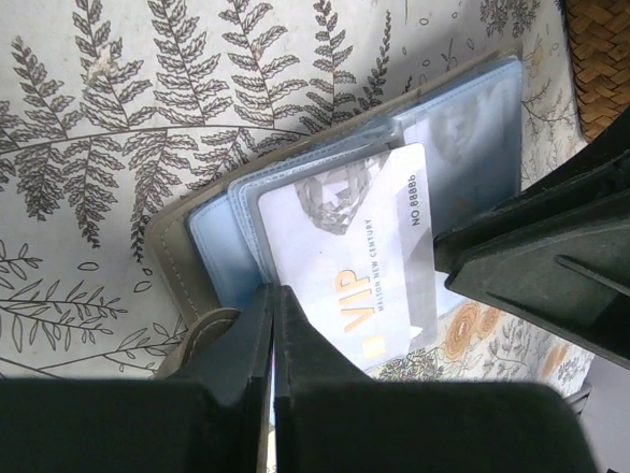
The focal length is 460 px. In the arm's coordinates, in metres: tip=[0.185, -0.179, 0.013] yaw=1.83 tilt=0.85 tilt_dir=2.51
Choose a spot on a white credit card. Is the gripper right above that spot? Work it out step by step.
White credit card: pixel (347, 218)
Going straight down, the gripper lands at: (257, 282)
Error right in the picture: about 0.023 m
Error up in the picture: about 0.023 m
Picture right, in the arm's axes = (cos(yaw), sin(yaw)) = (cos(1.83), sin(1.83)) = (-0.256, 0.967)
Picture up, in the arm's axes = (-sin(yaw), cos(yaw)) = (-0.967, -0.256)
Move = error right * picture right + error up * picture up = 0.023 * (-0.256, 0.967) + 0.023 * (-0.967, -0.256) = (-0.028, 0.016) m
Target = tip + move = (0.185, -0.179) + (-0.028, 0.016) = (0.157, -0.163) m
Distance to move = sqrt((-0.028)^2 + 0.016^2) = 0.032 m
Lined up (within 0.02 m)? 0.032 >= 0.02, so no
